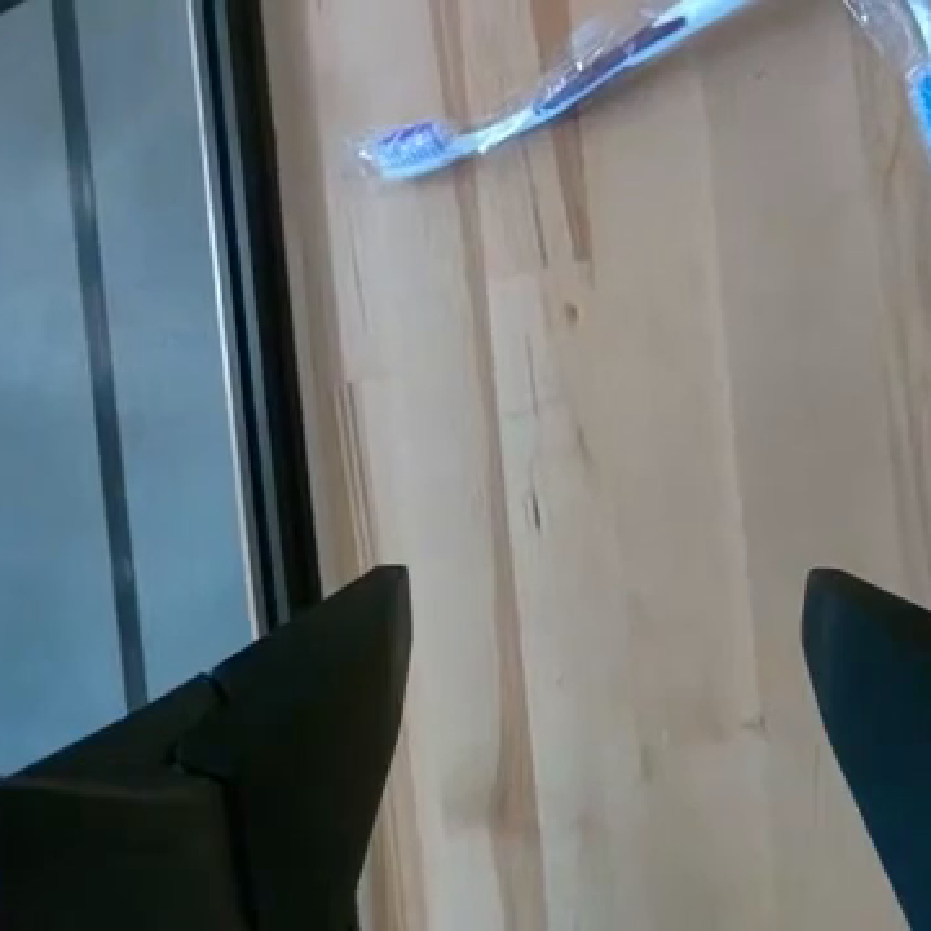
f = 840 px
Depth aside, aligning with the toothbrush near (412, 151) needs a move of 0.060 meters left and 0.062 meters up.
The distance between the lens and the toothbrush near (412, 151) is 0.310 meters.
